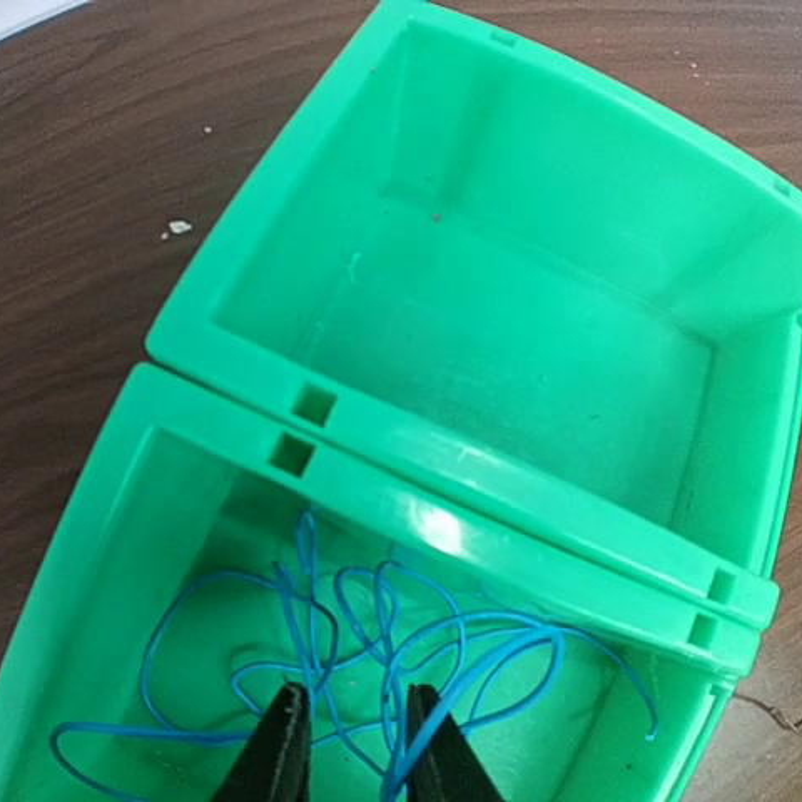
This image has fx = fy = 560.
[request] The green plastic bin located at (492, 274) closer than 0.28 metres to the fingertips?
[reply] Yes
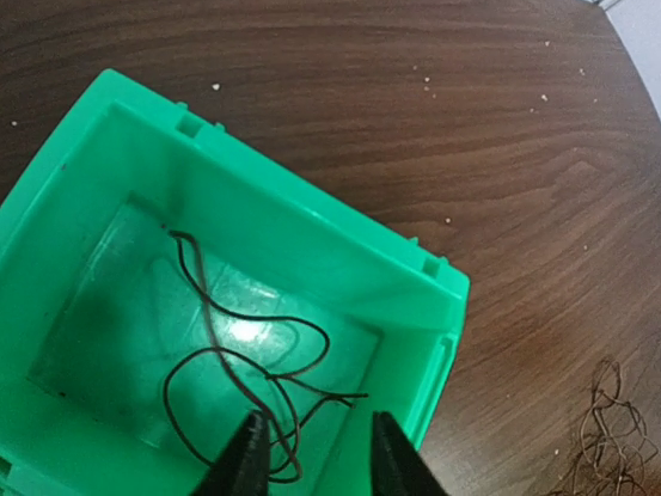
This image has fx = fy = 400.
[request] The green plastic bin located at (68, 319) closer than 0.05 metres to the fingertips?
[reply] No
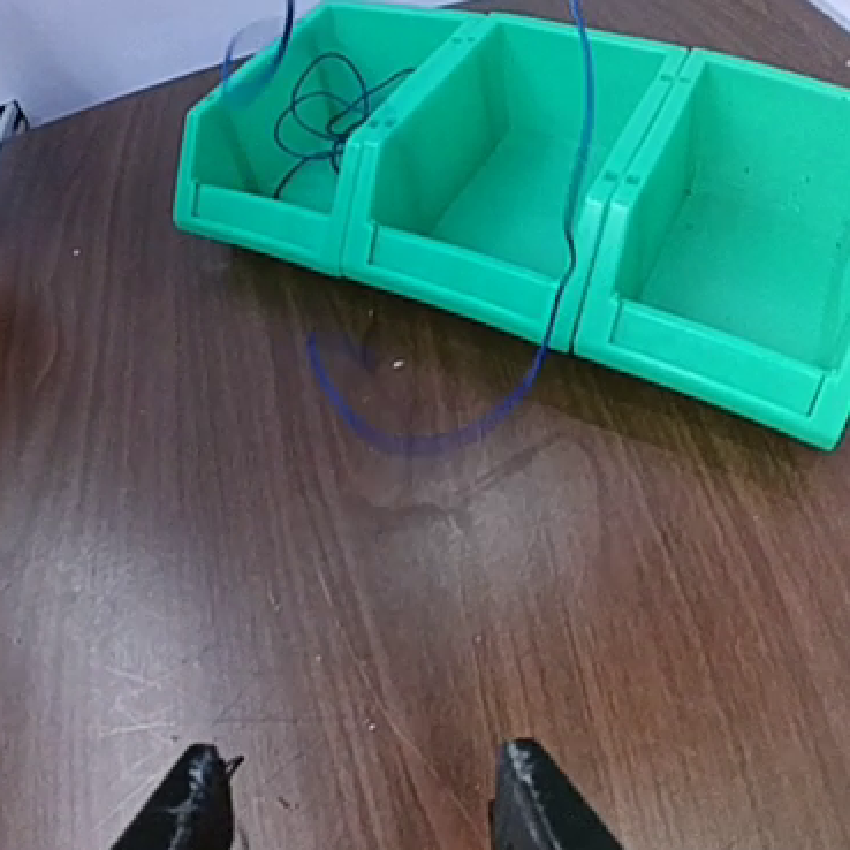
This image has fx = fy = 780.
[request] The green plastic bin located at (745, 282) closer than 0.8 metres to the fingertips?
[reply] Yes
